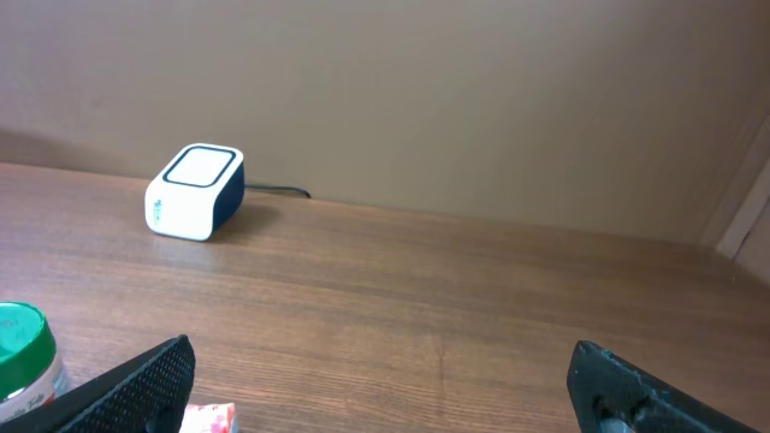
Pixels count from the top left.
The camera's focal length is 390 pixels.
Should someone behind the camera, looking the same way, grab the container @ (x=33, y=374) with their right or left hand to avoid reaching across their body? Left.
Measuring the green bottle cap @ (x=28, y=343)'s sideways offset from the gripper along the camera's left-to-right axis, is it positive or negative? Negative.
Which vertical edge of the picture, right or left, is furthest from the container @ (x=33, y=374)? Right.
